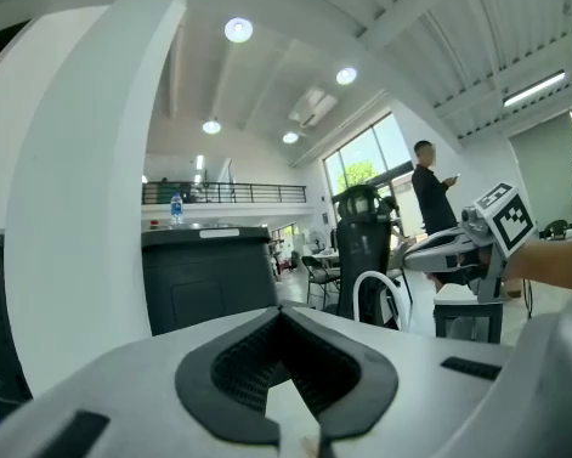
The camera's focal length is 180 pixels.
**Question:** What's the depth to the spot at pixel (403, 203) (m)? Number only.
**Answer:** 5.0

**Question:** What's the depth to the spot at pixel (204, 84) (m)? Number only.
**Answer:** 4.1

**Question:** What's the depth to the spot at pixel (275, 323) (m)? Number only.
**Answer:** 0.1

**Question:** What's the depth to the spot at pixel (132, 119) (m)? Number only.
**Answer:** 0.3

**Question:** What's the depth to the spot at pixel (241, 209) (m)? Number only.
**Answer:** 6.2

**Question:** What's the depth to the spot at pixel (409, 232) (m)? Number only.
**Answer:** 4.8

